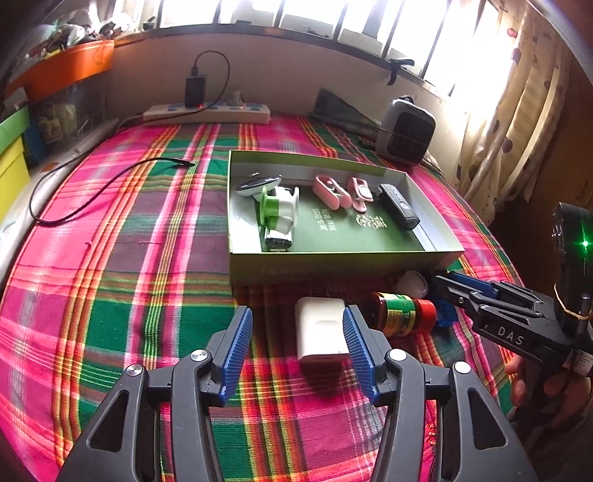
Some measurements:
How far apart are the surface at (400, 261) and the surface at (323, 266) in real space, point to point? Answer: About 7.2 centimeters.
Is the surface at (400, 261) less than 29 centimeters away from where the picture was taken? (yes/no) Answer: Yes.
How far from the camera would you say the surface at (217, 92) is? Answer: About 40.6 centimeters.
